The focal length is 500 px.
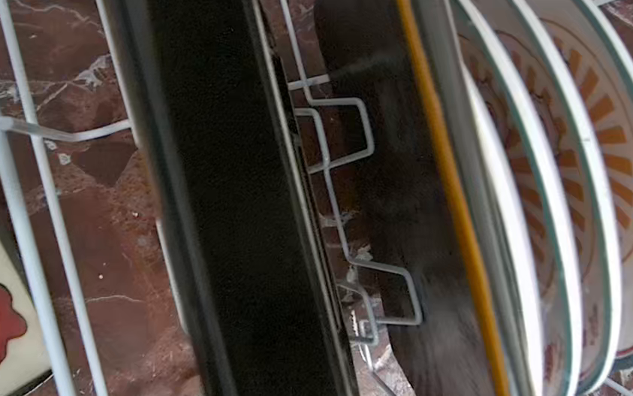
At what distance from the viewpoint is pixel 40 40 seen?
0.257 metres

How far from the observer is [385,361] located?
1.120 feet

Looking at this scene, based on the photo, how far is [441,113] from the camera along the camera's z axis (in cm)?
10.2

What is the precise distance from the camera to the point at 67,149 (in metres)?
0.262

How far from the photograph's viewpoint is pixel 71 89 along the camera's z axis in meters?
0.264

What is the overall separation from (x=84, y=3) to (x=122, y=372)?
0.621 ft

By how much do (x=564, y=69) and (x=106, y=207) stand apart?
0.738 feet

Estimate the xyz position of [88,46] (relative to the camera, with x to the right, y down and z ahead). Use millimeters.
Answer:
(-126, -78, 268)

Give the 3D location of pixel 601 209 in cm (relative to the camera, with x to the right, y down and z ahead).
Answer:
(8.9, 0.3, 16.5)

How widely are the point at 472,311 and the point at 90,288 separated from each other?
22.0 cm

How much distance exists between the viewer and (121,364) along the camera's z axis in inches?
10.72

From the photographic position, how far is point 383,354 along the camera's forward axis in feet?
1.118

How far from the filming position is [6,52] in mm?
250

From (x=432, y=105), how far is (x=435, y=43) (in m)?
0.012

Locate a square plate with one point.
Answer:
[207, 111]
